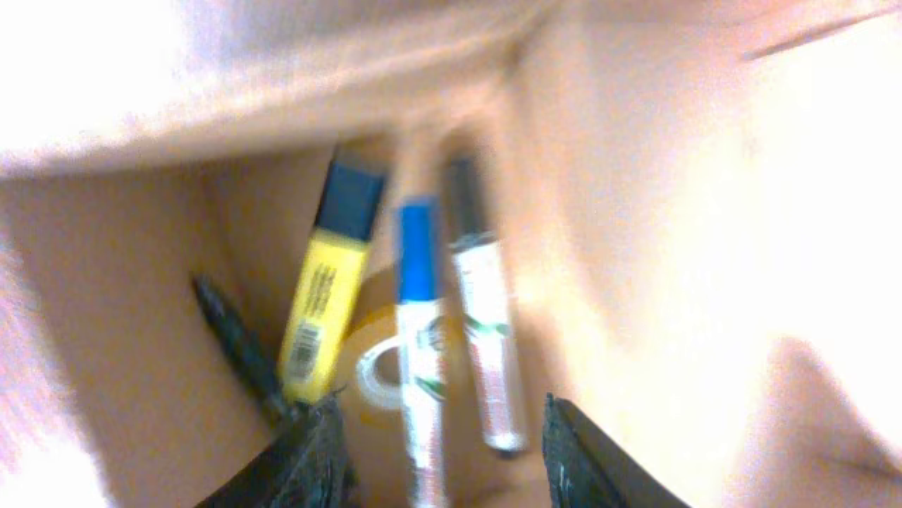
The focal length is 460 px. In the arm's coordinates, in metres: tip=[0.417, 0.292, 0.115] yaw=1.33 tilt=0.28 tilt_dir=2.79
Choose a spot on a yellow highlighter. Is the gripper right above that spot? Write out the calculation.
Yellow highlighter: at (327, 288)
Where the gripper would land: (440, 298)
Error right in the picture ≈ -0.049 m
Error up in the picture ≈ 0.002 m
Picture right, in the arm's axes = (cos(yaw), sin(yaw)) = (cos(1.33), sin(1.33)) = (0.238, 0.971)
Picture up, in the arm's axes = (-sin(yaw), cos(yaw)) = (-0.971, 0.238)
Move = error right × picture right + error up × picture up = -0.049 × (0.238, 0.971) + 0.002 × (-0.971, 0.238) = (-0.014, -0.047) m
Goal = tip + move = (0.417, 0.292) + (-0.014, -0.047) = (0.403, 0.245) m
Length of the move = √((-0.014)² + (-0.047)²) = 0.049 m
Lined up (within 0.02 m)? 0.049 ≥ 0.02, so no
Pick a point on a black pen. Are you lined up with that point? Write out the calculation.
Black pen: at (237, 346)
Where the gripper would land: (440, 298)
Error right in the picture ≈ -0.086 m
Error up in the picture ≈ -0.020 m
Picture right, in the arm's axes = (cos(yaw), sin(yaw)) = (cos(1.33), sin(1.33)) = (0.238, 0.971)
Picture up, in the arm's axes = (-sin(yaw), cos(yaw)) = (-0.971, 0.238)
Move = error right × picture right + error up × picture up = -0.086 × (0.238, 0.971) + (-0.020) × (-0.971, 0.238) = (-0.001, -0.088) m
Goal = tip + move = (0.417, 0.292) + (-0.001, -0.088) = (0.416, 0.204) m
Length of the move = √((-0.001)² + (-0.088)²) = 0.088 m
Lined up (within 0.02 m)? 0.088 ≥ 0.02, so no
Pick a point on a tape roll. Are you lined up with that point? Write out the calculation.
Tape roll: at (378, 370)
Where the gripper would land: (440, 298)
Error right in the picture ≈ -0.029 m
Error up in the picture ≈ -0.038 m
Picture right, in the arm's axes = (cos(yaw), sin(yaw)) = (cos(1.33), sin(1.33)) = (0.238, 0.971)
Picture up, in the arm's axes = (-sin(yaw), cos(yaw)) = (-0.971, 0.238)
Move = error right × picture right + error up × picture up = -0.029 × (0.238, 0.971) + (-0.038) × (-0.971, 0.238) = (0.030, -0.037) m
Goal = tip + move = (0.417, 0.292) + (0.030, -0.037) = (0.447, 0.255) m
Length of the move = √(0.030² + (-0.037)²) = 0.048 m
Lined up (within 0.02 m)? 0.048 ≥ 0.02, so no
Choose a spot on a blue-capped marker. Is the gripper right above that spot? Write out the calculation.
Blue-capped marker: at (419, 354)
Where the gripper would land: (440, 298)
Error right in the picture ≈ -0.009 m
Error up in the picture ≈ -0.023 m
Picture right, in the arm's axes = (cos(yaw), sin(yaw)) = (cos(1.33), sin(1.33)) = (0.238, 0.971)
Picture up, in the arm's axes = (-sin(yaw), cos(yaw)) = (-0.971, 0.238)
Move = error right × picture right + error up × picture up = -0.009 × (0.238, 0.971) + (-0.023) × (-0.971, 0.238) = (0.020, -0.014) m
Goal = tip + move = (0.417, 0.292) + (0.020, -0.014) = (0.437, 0.278) m
Length of the move = √(0.020² + (-0.014)²) = 0.024 m
Lined up (within 0.02 m)? 0.024 ≥ 0.02, so no
